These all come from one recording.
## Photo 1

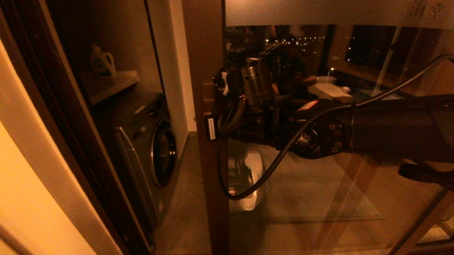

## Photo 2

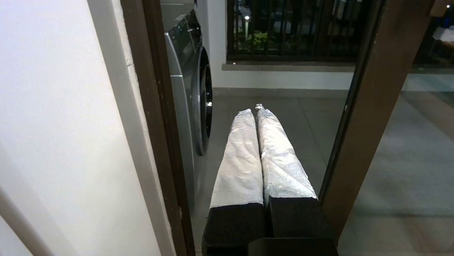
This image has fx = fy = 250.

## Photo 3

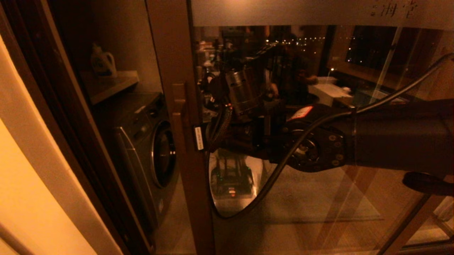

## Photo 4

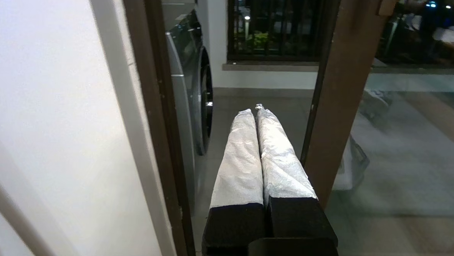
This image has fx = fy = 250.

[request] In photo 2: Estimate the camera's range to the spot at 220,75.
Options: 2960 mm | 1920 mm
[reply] 1920 mm
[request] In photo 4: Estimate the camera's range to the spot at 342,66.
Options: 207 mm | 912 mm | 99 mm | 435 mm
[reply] 435 mm
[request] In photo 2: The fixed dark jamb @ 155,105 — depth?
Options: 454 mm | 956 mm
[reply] 454 mm
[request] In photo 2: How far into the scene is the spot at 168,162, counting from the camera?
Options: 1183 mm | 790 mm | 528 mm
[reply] 528 mm
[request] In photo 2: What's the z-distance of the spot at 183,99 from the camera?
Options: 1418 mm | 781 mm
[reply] 781 mm
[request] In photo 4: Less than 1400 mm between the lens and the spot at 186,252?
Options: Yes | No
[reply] Yes
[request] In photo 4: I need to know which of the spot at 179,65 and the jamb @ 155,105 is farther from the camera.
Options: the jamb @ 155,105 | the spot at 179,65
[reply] the spot at 179,65
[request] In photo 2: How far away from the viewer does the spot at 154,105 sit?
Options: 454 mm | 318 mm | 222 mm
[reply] 454 mm
